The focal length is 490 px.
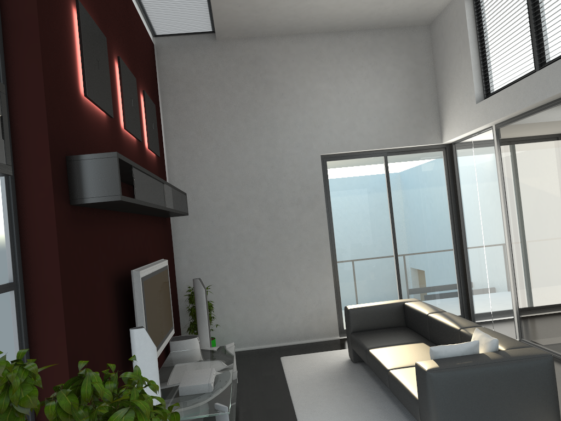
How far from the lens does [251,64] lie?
7106 mm

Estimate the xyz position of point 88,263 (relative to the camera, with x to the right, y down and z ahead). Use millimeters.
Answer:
(-1260, 350, 3187)

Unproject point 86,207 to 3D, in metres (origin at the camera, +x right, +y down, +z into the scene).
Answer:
(-1.30, -0.02, 3.26)

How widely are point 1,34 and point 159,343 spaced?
2.72m

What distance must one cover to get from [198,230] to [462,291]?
404 cm

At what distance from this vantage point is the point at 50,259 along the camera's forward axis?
2.70 m

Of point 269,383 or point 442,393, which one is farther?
point 269,383

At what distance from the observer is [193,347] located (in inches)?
220

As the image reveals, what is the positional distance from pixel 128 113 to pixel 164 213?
119cm

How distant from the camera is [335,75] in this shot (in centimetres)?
719

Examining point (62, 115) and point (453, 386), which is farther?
point (453, 386)

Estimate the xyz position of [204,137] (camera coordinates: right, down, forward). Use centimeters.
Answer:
(-110, -106, 702)

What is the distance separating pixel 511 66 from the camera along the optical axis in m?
5.49

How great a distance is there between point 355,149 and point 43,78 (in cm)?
507

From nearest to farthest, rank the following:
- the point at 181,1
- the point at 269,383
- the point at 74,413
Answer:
1. the point at 74,413
2. the point at 269,383
3. the point at 181,1

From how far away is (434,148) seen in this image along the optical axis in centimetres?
737

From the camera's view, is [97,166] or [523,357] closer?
[97,166]

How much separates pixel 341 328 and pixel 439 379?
13.0ft

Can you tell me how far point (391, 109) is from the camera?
7239 mm

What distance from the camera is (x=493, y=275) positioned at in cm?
647

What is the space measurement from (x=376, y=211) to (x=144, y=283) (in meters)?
4.23

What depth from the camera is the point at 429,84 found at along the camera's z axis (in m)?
7.30

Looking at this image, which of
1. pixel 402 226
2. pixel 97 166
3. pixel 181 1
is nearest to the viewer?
pixel 97 166
